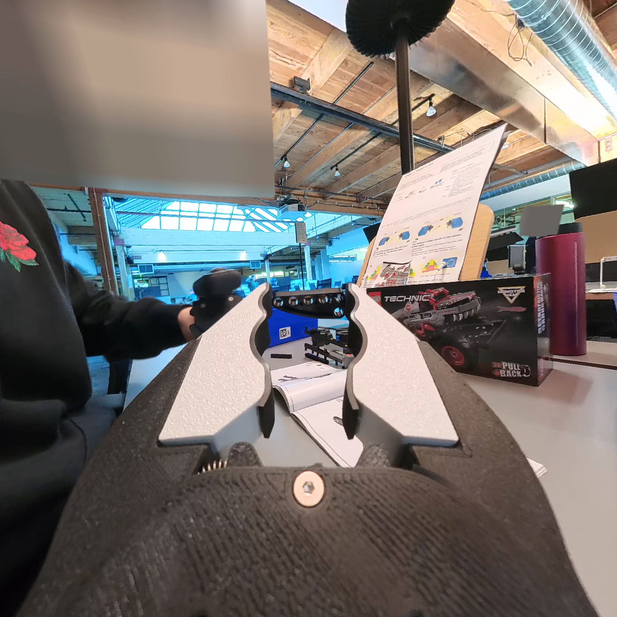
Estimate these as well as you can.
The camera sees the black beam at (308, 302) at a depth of 13.6cm.
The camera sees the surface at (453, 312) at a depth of 39.4cm.
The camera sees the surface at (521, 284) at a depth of 32.7cm.
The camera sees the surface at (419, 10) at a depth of 96.7cm.
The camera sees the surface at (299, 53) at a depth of 284.5cm.
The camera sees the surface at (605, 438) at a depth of 22.1cm.
